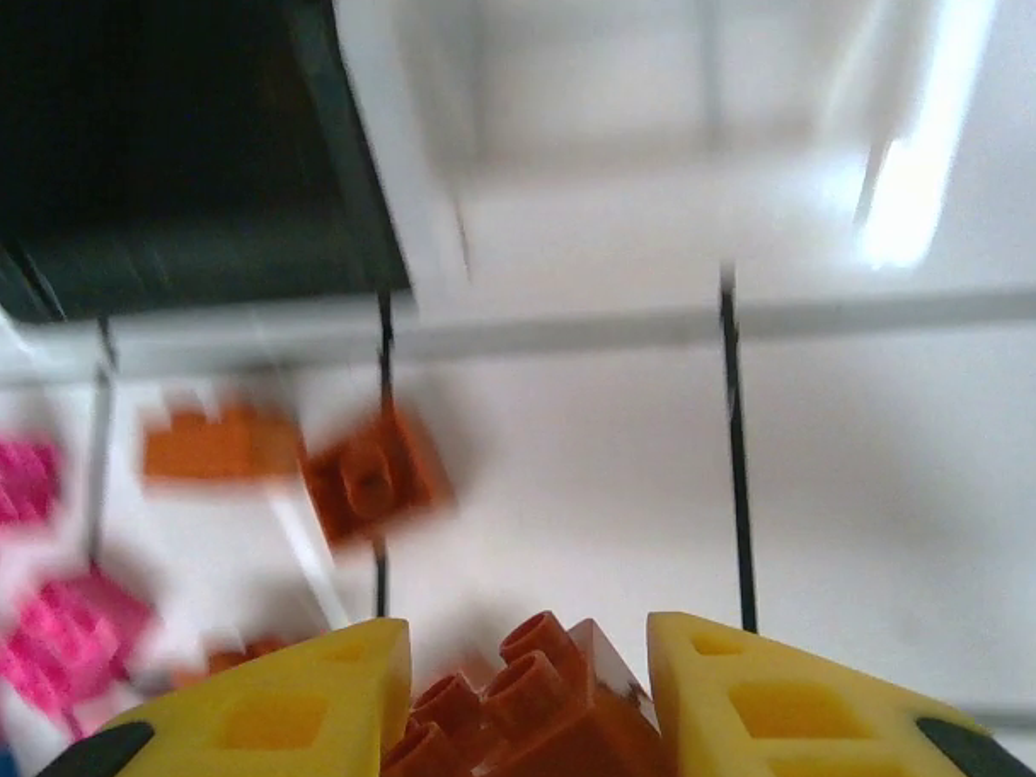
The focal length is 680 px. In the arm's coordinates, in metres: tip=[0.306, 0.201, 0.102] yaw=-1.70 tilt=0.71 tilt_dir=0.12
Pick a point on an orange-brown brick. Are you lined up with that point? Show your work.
Orange-brown brick: pixel (537, 713)
Spot straight below the gripper: (525, 652)
Gap right in the image ~ 0.004 m
Gap up in the image ~ -0.007 m
Image right, in the arm's axes = (cos(yaw), sin(yaw)) = (cos(-1.70), sin(-1.70)) = (-0.129, -0.992)
Image up, in the arm's axes = (-sin(yaw), cos(yaw)) = (0.992, -0.129)
Move = gap right * image right + gap up * image up = 0.004 * (-0.129, -0.992) + (-0.007) * (0.992, -0.129) = (-0.007, -0.003) m
Target = tip + move = (0.306, 0.201) + (-0.007, -0.003) = (0.299, 0.198) m
Distance to move = sqrt((-0.007)**2 + (-0.003)**2) = 0.008 m
Lined up (within 0.02 m)? 0.008 < 0.02, so yes
